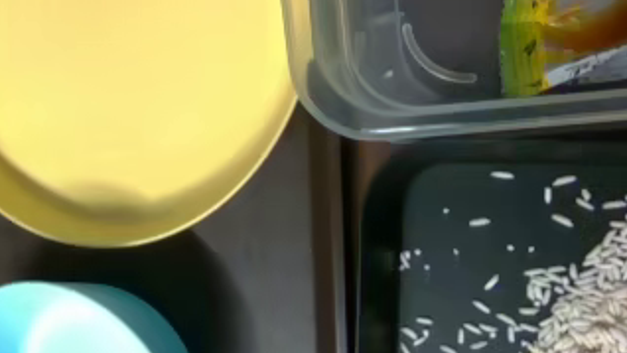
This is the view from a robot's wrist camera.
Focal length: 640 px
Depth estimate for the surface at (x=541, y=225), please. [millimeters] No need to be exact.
About 239 millimetres
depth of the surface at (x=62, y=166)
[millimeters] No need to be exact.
About 277 millimetres
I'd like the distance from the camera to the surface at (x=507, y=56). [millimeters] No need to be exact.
About 225 millimetres
